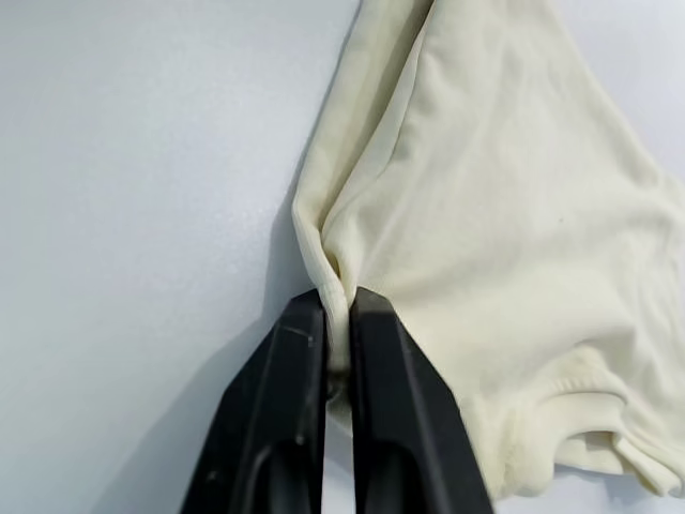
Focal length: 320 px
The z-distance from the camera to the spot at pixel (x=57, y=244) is 6.9 cm.
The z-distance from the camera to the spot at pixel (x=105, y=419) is 7.3 cm.
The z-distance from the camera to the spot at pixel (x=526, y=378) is 13.2 cm.
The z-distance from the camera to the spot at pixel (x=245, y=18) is 8.9 cm.
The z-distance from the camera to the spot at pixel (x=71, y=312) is 7.0 cm.
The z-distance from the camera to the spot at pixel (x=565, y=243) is 14.9 cm.
